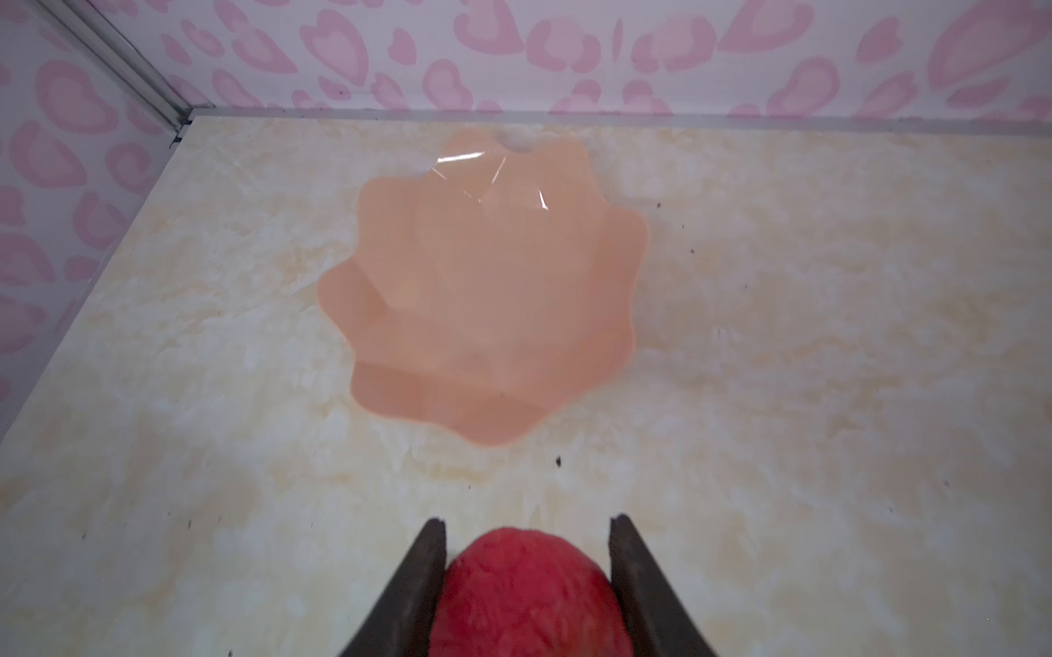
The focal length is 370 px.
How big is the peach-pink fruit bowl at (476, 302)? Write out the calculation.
True size: about 23.1 cm
Edges: (355, 358), (626, 208)
Size in the image = sqrt((626 - 355)^2 + (358 - 208)^2) = 310 px
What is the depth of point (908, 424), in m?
0.265
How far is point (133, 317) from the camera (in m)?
0.380
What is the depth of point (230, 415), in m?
0.329
